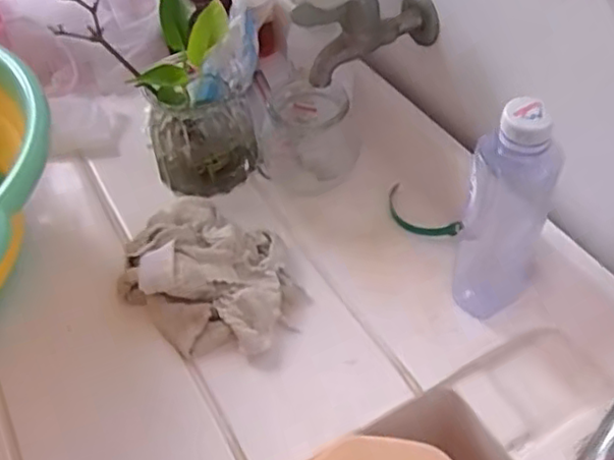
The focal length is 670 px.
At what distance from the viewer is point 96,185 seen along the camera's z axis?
0.687 meters

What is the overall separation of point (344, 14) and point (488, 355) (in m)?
0.292

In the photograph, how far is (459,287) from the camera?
22.10 inches

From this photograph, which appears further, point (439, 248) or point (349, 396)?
point (439, 248)

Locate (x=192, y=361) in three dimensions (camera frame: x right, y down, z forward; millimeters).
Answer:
(-88, 102, 521)

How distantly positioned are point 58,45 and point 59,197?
0.587 feet

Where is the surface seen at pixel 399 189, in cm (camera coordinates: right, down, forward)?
(8.7, -3.8, 63.6)

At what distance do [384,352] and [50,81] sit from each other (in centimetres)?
47.8

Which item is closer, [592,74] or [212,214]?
[592,74]

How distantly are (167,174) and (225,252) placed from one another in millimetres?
137

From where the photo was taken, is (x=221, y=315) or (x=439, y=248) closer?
(x=221, y=315)

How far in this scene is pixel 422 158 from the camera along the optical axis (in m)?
0.622

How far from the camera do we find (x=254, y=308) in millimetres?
526

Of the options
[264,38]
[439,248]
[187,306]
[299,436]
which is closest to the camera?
[299,436]

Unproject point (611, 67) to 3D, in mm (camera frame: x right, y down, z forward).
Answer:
(225, -120, 496)

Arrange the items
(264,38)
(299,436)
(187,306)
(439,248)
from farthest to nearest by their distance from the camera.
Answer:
(264,38) > (439,248) > (187,306) > (299,436)

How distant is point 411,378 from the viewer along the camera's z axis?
0.510 m

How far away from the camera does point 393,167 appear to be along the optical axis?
24.77 inches

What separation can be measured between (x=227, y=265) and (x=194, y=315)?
0.159ft

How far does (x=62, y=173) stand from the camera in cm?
68.9

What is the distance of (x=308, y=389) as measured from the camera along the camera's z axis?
0.506 meters

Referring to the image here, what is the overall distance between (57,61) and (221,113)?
0.826 feet

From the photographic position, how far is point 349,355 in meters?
0.525
